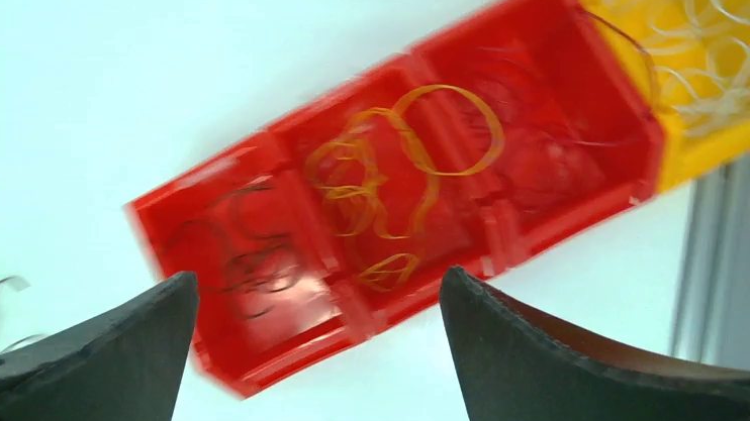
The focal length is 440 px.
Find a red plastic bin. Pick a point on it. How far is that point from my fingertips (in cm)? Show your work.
Where the fingertips would meet: at (318, 278), depth ≈ 14.9 cm
Red plastic bin: at (525, 55), depth ≈ 37.5 cm
Ahead = object depth - fingertip depth = 37.5 - 14.9 = 22.6 cm
Right of the fingertips ≈ 17.7 cm
Down from the fingertips ≈ -16.6 cm
Straight-line distance = √(ahead² + right² + down²) = √(22.6² + 17.7² + (-16.6)²) = 33.2 cm
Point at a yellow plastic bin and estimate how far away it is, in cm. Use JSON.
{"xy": [682, 17], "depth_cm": 35.4}
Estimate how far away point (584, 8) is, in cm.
30.0
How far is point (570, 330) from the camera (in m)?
0.09
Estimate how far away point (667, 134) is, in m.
0.29
